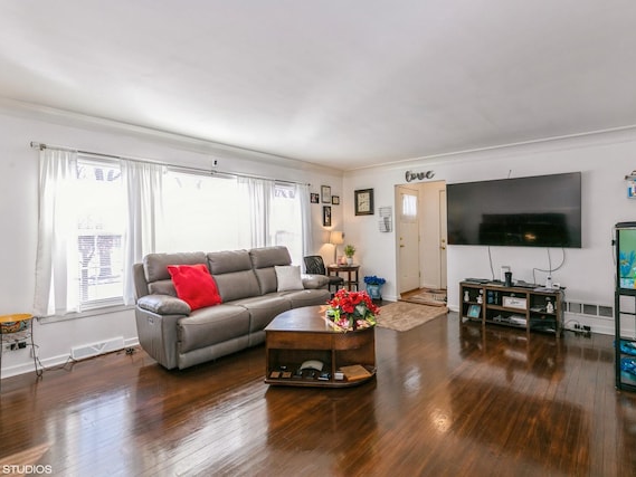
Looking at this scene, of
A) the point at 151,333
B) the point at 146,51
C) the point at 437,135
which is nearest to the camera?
the point at 146,51

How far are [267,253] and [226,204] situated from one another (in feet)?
3.02

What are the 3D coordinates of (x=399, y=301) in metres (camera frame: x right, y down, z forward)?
(1.48, 1.13, 6.16)

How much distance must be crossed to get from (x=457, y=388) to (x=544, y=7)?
2674 millimetres

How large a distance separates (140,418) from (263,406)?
2.82ft

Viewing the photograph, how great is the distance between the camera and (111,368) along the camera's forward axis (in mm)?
3351

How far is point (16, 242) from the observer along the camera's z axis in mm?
3222

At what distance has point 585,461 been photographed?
6.21ft

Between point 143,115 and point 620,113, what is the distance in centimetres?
495

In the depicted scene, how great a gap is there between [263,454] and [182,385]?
4.15ft

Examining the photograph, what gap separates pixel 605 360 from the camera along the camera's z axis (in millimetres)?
3368

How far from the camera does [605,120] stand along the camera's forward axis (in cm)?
376

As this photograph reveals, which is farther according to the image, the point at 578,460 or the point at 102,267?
the point at 102,267

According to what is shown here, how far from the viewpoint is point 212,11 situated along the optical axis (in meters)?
1.85

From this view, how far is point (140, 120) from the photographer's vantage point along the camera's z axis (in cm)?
365

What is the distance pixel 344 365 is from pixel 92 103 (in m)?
3.36

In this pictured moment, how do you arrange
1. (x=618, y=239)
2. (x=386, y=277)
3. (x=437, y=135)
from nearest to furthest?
(x=618, y=239)
(x=437, y=135)
(x=386, y=277)

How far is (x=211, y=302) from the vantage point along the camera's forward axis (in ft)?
12.5

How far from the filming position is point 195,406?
2593 millimetres

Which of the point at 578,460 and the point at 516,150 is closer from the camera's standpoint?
the point at 578,460

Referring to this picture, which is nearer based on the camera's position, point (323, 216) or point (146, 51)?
point (146, 51)

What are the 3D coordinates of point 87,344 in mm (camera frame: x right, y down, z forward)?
(-2440, 1125, 3624)

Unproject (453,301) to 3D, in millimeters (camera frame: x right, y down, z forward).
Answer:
(2196, 1014, 5516)
